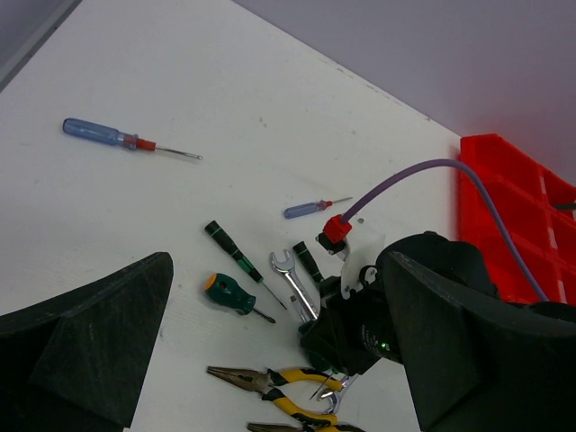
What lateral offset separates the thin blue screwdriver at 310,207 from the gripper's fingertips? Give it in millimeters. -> 36 right
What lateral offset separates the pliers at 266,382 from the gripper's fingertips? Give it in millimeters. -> 21 left
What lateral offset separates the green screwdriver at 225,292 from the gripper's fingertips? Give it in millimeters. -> 67 left
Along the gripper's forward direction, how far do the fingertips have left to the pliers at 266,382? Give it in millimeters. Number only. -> 27
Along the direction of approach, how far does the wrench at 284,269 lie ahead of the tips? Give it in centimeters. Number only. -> 16.4
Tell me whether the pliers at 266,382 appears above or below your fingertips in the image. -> below
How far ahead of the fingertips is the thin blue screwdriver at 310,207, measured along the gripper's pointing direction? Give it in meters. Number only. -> 0.263
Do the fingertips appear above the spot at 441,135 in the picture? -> no
